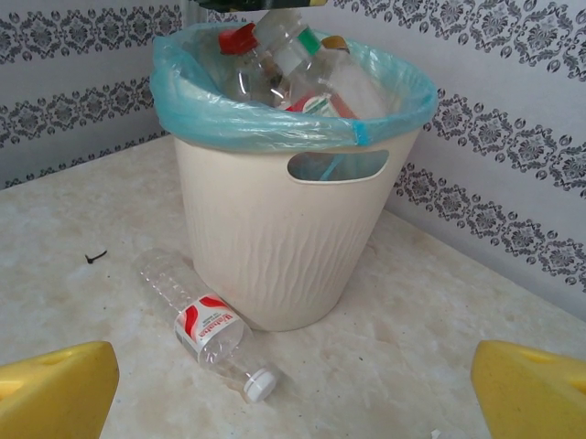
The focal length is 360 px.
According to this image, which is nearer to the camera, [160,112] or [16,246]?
[160,112]

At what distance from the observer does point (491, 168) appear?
55.4 centimetres

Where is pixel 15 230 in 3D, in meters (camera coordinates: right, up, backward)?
(-0.409, -0.010, -0.524)

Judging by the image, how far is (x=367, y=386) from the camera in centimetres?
42.1

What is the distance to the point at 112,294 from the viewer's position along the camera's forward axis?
0.47m

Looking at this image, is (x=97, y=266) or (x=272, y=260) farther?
(x=97, y=266)

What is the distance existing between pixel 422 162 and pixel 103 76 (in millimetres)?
623

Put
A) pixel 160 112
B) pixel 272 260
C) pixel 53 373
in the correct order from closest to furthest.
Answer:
1. pixel 53 373
2. pixel 160 112
3. pixel 272 260

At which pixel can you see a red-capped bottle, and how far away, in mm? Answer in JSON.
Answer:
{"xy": [240, 55], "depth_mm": 397}

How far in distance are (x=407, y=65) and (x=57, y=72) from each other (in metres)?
0.60

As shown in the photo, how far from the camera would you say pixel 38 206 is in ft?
1.87

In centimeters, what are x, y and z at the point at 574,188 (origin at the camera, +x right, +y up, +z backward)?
(39.3, 4.8, -49.7)

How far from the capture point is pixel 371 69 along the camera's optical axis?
0.43 meters

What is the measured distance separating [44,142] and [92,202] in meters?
0.19

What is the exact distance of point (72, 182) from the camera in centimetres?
62.6

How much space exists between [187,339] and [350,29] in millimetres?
536

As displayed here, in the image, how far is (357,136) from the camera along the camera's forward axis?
0.823ft

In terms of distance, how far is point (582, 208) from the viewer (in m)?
0.50
